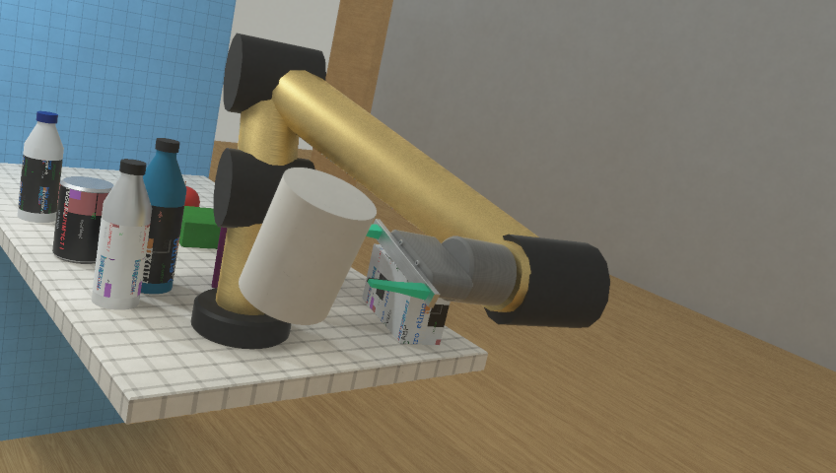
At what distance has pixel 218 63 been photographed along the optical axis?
5.628 ft

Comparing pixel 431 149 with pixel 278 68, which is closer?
pixel 278 68

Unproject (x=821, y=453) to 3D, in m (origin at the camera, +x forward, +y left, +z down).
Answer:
(2.601, -1.369, 0.737)

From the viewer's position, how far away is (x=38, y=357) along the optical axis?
167.4cm

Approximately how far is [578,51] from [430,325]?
388.4 cm

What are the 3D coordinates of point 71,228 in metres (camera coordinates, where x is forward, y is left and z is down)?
(1.058, 0.478, -0.012)

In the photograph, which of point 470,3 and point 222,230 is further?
point 470,3

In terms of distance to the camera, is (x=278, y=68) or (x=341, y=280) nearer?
(x=341, y=280)

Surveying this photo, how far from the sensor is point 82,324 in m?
0.893

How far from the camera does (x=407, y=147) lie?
0.863m

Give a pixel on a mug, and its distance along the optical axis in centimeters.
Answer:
(306, 246), 60.0 centimeters

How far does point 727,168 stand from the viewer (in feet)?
12.930

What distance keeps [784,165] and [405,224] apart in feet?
6.733

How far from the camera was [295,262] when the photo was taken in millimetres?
605

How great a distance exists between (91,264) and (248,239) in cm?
31.3

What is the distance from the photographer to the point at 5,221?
1.180 m

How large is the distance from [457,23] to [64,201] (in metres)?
4.606

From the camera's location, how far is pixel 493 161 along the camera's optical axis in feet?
16.791
